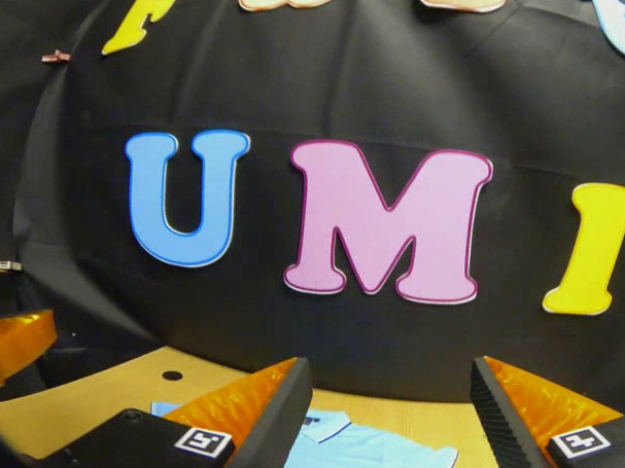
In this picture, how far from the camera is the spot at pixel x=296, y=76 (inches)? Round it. 22 inches
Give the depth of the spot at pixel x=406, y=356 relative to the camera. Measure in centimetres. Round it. 59 centimetres
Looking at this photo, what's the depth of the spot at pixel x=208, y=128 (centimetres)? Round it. 62 centimetres
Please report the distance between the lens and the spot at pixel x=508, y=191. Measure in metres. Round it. 0.49 metres
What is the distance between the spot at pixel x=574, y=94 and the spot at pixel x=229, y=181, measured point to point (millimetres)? 703 millimetres
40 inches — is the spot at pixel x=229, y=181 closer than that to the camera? yes
